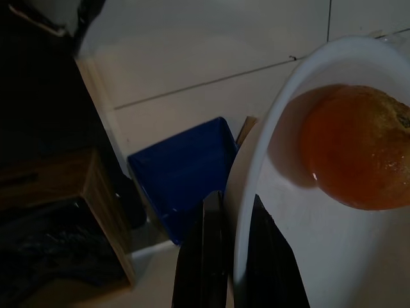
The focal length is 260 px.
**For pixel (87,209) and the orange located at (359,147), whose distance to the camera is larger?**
pixel (87,209)

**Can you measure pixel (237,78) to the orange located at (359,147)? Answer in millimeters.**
about 561 millimeters

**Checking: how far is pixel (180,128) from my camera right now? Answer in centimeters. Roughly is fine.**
about 70 centimeters

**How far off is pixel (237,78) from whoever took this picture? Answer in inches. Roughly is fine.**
about 25 inches

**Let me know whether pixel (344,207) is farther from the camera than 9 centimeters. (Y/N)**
Y

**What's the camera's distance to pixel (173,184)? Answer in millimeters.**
about 816 millimeters

